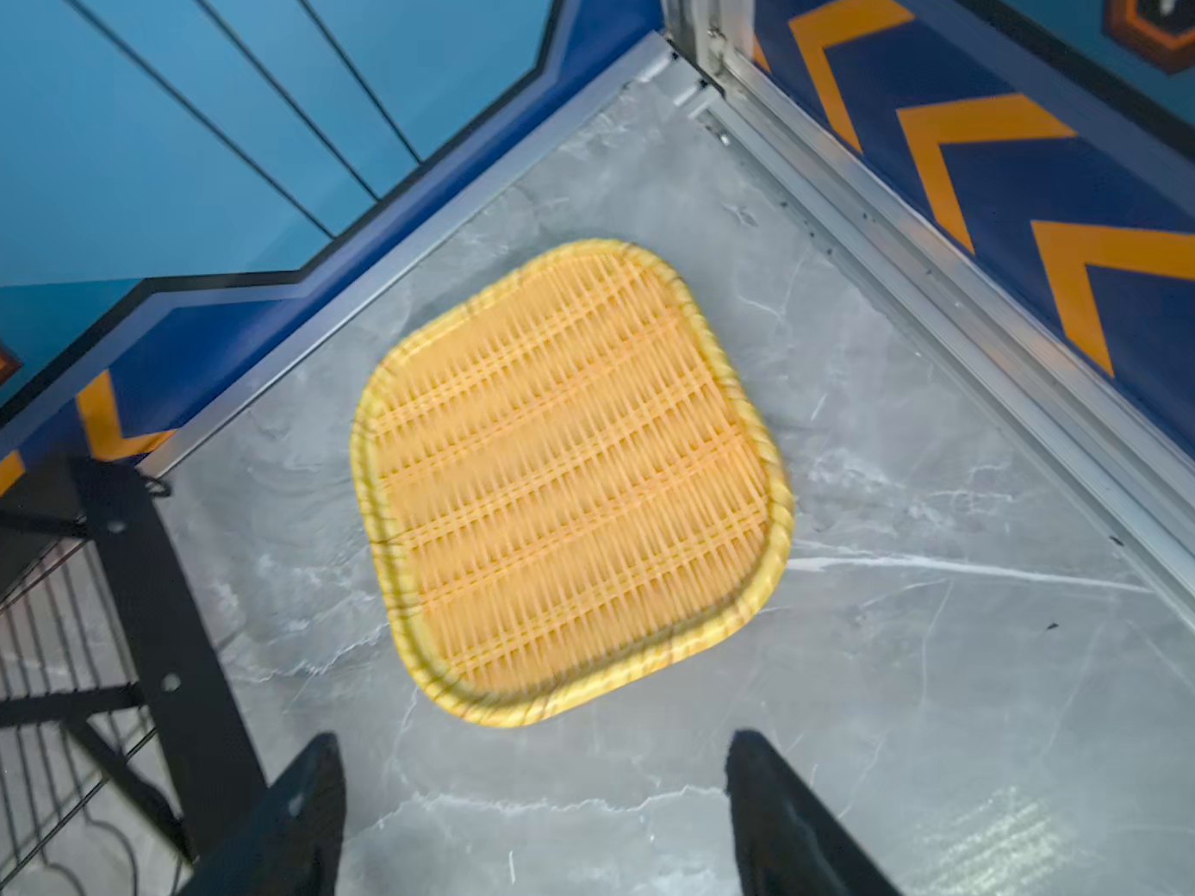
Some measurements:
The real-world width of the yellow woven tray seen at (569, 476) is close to 200 millimetres.
